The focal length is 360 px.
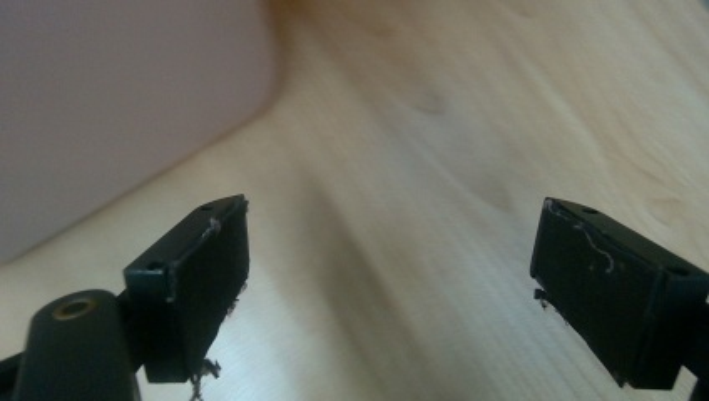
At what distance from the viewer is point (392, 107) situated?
156 millimetres

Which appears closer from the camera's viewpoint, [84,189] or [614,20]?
[84,189]

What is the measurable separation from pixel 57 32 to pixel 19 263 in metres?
0.095

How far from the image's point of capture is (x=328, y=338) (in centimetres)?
13.9

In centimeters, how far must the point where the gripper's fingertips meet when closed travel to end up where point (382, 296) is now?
4.4

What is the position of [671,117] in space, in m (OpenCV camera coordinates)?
(0.145, -0.038, 0.165)

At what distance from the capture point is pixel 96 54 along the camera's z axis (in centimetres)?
15.1

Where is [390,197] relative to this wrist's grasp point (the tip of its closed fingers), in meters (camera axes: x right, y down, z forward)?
(0.006, -0.007, 0.037)

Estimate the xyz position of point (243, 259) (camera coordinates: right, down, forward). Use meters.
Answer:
(-0.028, 0.015, 0.093)

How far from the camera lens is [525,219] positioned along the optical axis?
0.152 metres

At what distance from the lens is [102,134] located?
0.145 m

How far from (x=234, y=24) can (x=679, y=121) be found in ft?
0.671

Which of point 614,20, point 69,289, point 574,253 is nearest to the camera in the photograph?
point 574,253

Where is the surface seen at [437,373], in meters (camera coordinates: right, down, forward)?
(0.032, 0.067, 0.139)

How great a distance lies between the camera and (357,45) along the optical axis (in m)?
0.160

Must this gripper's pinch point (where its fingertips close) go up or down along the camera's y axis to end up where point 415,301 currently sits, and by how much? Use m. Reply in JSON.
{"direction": "down", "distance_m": 0.034}

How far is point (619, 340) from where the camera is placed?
70 millimetres

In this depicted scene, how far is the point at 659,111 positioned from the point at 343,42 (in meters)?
0.147

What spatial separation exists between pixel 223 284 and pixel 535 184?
0.435ft

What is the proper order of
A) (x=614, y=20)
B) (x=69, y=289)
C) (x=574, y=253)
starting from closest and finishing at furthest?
(x=574, y=253)
(x=69, y=289)
(x=614, y=20)

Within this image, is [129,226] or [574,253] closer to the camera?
[574,253]

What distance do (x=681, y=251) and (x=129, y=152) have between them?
0.767ft

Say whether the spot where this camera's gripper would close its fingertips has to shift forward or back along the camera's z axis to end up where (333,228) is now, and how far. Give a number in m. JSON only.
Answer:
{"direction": "forward", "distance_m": 0.034}

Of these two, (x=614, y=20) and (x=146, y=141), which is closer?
(x=146, y=141)

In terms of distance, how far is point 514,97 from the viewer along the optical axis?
0.161 metres

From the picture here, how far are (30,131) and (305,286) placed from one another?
0.125 m

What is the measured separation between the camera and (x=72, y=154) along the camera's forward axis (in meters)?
0.143
